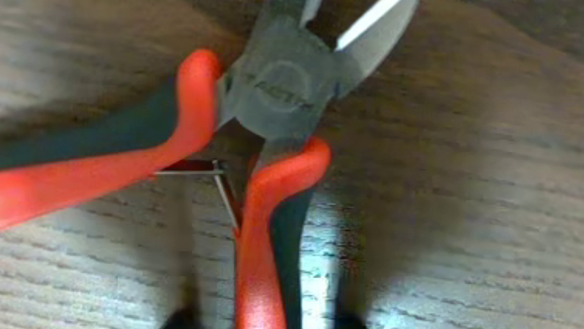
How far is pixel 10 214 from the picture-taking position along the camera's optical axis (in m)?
0.07

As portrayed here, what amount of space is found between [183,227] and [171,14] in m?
0.04

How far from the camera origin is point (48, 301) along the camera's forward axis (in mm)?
98

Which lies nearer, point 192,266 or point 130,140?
point 130,140

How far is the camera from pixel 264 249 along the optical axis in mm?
78

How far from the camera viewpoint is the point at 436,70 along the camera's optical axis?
79 millimetres

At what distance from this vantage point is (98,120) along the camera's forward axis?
0.253 ft

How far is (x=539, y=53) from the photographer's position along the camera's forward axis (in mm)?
78

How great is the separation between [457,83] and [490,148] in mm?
13

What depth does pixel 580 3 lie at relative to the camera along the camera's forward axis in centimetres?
7.5

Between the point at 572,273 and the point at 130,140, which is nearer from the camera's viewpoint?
the point at 130,140

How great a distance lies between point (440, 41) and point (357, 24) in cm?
1.5

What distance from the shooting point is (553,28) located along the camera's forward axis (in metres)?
0.08

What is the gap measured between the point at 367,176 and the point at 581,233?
4.0 centimetres

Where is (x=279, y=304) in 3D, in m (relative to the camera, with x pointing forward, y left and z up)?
(0.082, 0.002, -0.023)

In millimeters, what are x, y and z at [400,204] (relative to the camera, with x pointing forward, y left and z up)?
(88, -19, -7)

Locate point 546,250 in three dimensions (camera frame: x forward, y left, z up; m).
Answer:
(0.092, -0.046, -0.015)

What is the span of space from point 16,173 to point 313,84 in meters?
0.05

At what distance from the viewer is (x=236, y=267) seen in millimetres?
87
